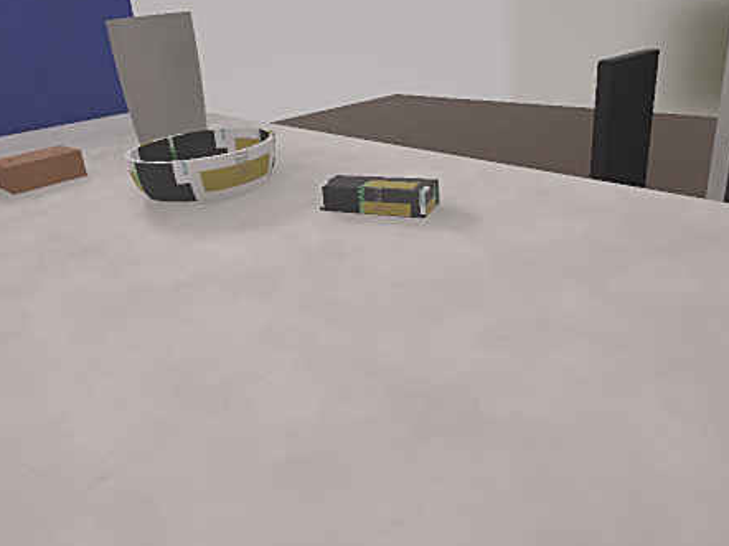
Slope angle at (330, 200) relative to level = 90 degrees
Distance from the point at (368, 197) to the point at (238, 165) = 113 mm
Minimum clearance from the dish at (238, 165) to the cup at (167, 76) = 125 mm
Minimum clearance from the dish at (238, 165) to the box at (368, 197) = 69 mm
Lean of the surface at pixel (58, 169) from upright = 0 degrees
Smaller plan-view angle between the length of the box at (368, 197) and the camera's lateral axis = 25 degrees
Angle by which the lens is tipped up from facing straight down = 65 degrees
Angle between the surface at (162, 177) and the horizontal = 83 degrees
